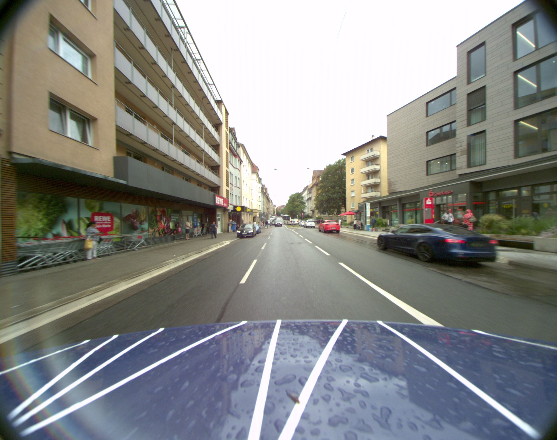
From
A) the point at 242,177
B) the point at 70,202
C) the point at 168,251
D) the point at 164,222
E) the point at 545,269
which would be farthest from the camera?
the point at 242,177

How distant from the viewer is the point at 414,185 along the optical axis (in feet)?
81.7

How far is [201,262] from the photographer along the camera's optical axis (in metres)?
8.73

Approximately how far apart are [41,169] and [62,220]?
3.16 meters

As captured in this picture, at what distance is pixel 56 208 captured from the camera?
755 cm

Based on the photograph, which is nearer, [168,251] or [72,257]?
[72,257]

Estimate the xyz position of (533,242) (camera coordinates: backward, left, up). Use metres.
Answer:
(-8.92, -11.58, -0.94)

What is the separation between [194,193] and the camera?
49.9 feet

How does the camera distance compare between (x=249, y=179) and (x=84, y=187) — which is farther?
(x=249, y=179)

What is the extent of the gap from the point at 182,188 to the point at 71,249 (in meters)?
7.09

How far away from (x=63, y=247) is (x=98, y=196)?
320 cm

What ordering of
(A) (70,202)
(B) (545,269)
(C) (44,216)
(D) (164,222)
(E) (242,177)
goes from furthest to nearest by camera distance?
(E) (242,177) > (D) (164,222) > (A) (70,202) > (C) (44,216) > (B) (545,269)

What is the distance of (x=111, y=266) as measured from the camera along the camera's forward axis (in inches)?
284

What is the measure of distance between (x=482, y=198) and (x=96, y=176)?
24.2 meters

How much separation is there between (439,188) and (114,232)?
24.8 metres

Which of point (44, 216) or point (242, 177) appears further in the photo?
point (242, 177)

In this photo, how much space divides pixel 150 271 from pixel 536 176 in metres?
21.1

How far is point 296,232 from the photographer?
2536 cm

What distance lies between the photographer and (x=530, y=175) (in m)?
12.2

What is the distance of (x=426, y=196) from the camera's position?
63.9 ft

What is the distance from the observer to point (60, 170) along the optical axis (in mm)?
6090

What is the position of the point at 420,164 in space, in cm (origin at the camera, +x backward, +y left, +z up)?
(-2427, -1743, 713)

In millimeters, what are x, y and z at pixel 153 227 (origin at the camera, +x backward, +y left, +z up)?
(-13222, 8524, -370)
